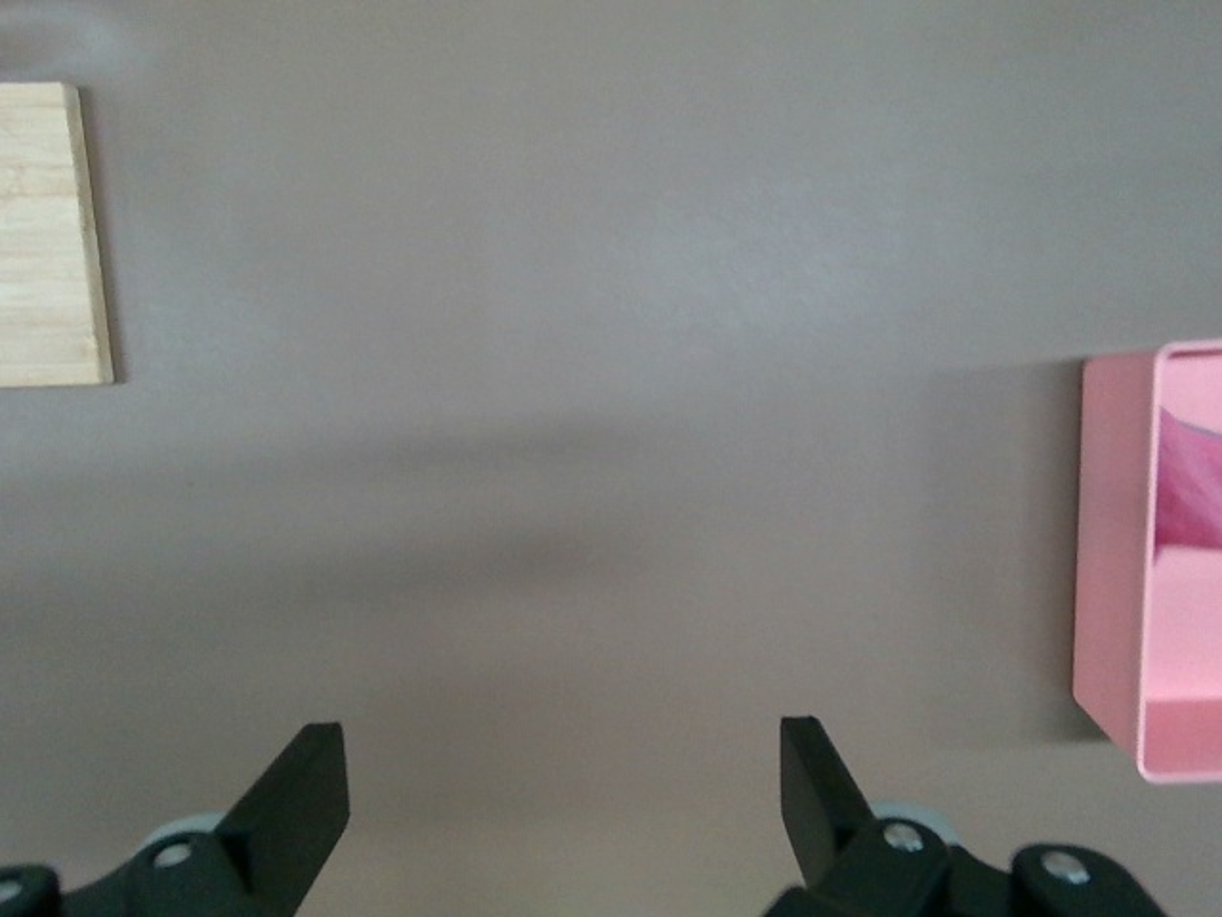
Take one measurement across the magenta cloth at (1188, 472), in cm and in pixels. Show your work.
Real size: about 9.7 cm
Edge pixels: (1188, 425), (1188, 545)
Size in pixels = 545 - 425 = 120 px
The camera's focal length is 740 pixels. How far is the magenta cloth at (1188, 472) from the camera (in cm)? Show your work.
Depth = focal length * real size / size in pixels = 740 * 9.7 / 120 = 59.8 cm
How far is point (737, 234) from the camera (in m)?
0.590
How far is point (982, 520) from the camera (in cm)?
61.8
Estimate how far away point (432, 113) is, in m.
0.585
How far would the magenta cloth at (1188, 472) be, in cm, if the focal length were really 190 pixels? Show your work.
Depth = focal length * real size / size in pixels = 190 * 9.7 / 120 = 15.4 cm
